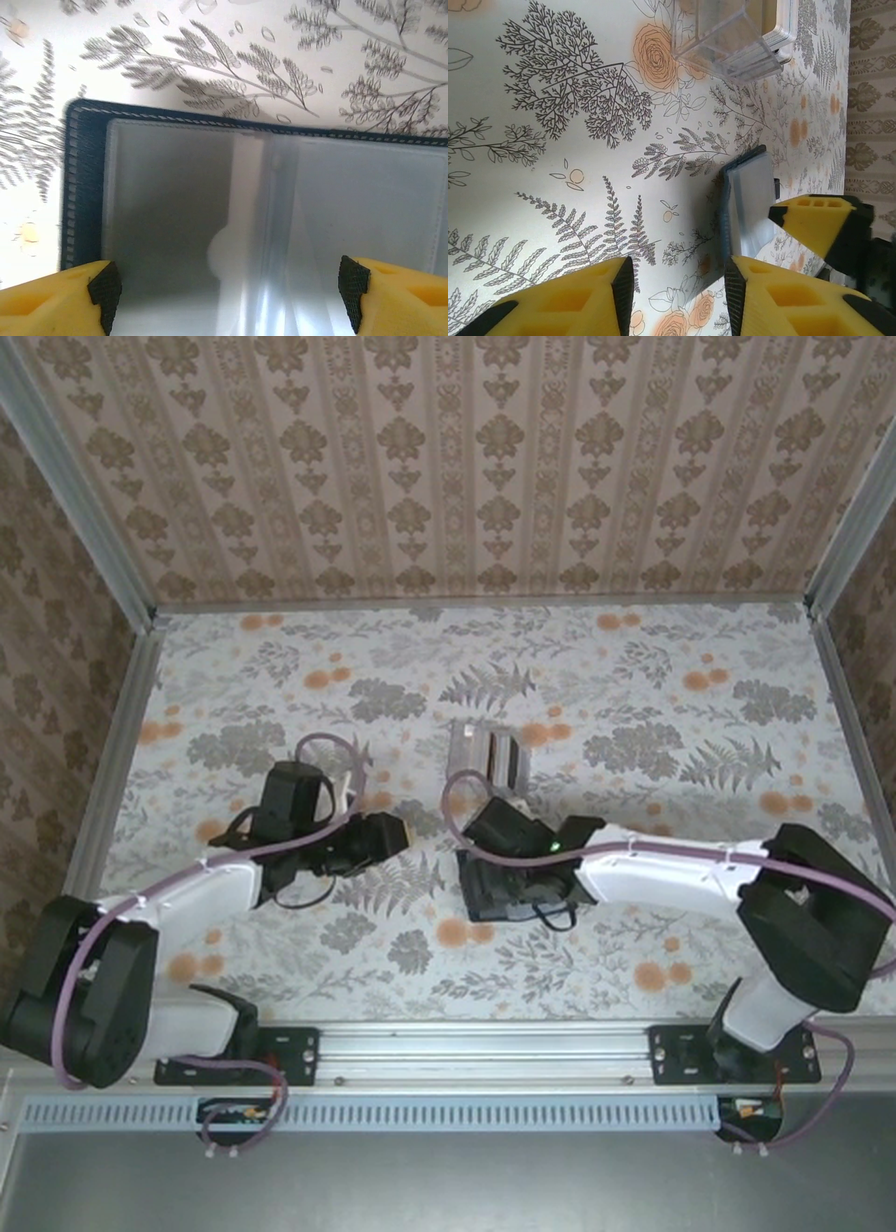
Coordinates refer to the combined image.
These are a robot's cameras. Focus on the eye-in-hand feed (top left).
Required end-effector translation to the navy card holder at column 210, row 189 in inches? 0.3 inches left, 0.5 inches up and 1.4 inches forward
